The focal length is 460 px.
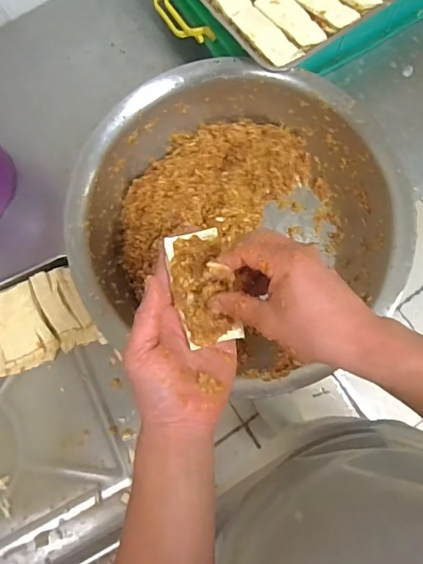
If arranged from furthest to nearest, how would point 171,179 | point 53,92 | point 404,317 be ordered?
point 404,317 > point 53,92 > point 171,179

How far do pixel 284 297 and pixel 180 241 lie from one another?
132mm

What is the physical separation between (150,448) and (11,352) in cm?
39.9

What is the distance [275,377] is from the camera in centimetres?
61.5

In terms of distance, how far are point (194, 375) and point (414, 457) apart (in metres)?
0.280

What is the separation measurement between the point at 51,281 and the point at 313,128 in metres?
0.478

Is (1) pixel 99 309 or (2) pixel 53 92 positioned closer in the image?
(1) pixel 99 309

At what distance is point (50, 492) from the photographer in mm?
740

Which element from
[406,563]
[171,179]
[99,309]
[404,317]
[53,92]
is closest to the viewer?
[406,563]

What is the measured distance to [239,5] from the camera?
649mm

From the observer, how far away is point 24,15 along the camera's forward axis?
0.781 meters

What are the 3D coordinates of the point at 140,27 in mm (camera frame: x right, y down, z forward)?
(-136, -489, 844)

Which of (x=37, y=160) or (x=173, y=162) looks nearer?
(x=173, y=162)

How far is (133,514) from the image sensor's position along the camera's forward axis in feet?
1.357

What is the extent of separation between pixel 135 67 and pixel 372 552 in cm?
81.4

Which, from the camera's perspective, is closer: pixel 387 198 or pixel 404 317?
pixel 387 198

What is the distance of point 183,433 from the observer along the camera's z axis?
1.374 ft

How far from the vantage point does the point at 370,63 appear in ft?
2.671

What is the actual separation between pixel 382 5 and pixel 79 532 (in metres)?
0.911

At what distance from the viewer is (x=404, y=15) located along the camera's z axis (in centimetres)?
78.6

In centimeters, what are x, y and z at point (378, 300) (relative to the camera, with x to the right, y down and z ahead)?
(22.5, 2.3, 61.9)

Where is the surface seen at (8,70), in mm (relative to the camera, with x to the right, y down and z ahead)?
(-350, -366, 779)

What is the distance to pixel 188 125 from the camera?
0.750 metres
